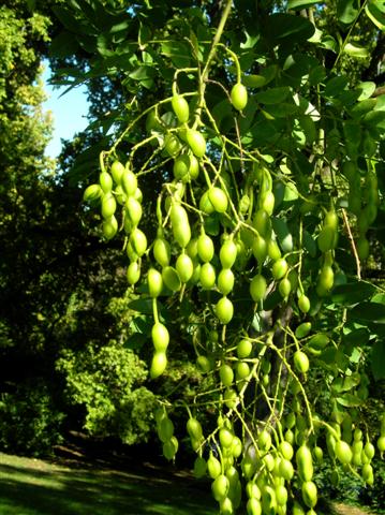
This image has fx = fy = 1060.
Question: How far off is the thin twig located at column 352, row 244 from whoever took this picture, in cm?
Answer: 59.8 cm

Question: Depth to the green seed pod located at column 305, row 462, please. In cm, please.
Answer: 56.5 cm

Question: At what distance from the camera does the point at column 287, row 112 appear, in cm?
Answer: 55.6 cm

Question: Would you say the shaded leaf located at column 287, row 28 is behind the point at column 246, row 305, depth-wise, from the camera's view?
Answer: nope

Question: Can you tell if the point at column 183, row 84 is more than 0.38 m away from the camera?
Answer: yep

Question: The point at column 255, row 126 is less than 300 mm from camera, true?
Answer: nope

